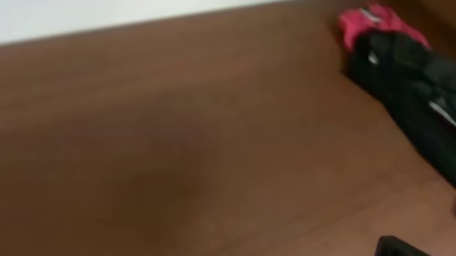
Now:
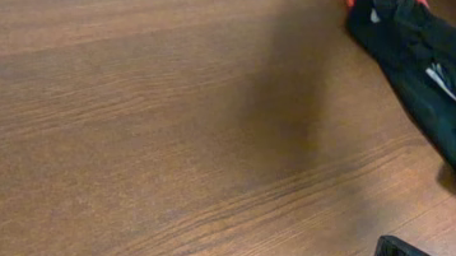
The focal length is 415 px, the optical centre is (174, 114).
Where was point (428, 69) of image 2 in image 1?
[432, 104]
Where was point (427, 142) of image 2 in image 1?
[439, 176]
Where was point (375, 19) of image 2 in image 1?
[373, 61]
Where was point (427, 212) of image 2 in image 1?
[446, 247]
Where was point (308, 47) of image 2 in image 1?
[311, 93]
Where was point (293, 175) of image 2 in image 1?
[305, 218]
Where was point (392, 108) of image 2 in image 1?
[400, 145]
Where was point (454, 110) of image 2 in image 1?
out of view
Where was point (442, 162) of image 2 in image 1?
out of view
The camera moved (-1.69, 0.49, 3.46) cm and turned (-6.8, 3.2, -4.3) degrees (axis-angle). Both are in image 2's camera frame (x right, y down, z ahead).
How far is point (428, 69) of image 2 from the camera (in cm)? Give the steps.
Same point in image 1: (432, 104)
Lens distortion: small
With the camera's turn undone = (432, 104) rotated by (6.8, -3.2, 4.3) degrees = (404, 74)
Shift in x = 404 - 428 = -24 px
Pixels from centre = 404 - 174 = 230 px
Depth = (focal length * move right - pixels from centre * move ahead) / shift = (415 * (-1.69) - 230 * 3.46) / (-24) = (-701.35 - 795.8) / (-24) = -1497.15 / (-24) = 62.4 cm
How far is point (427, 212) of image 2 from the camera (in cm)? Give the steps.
Same point in image 1: (446, 247)
Lens distortion: small
With the camera's turn undone = (446, 247) rotated by (6.8, -3.2, 4.3) degrees = (398, 209)
Shift in x = 398 - 427 = -29 px
Pixels from centre = 398 - 174 = 224 px
Depth = (focal length * move right - pixels from centre * move ahead) / shift = (415 * (-1.69) - 224 * 3.46) / (-29) = (-701.35 - 775.04) / (-29) = -1476.39 / (-29) = 50.9 cm
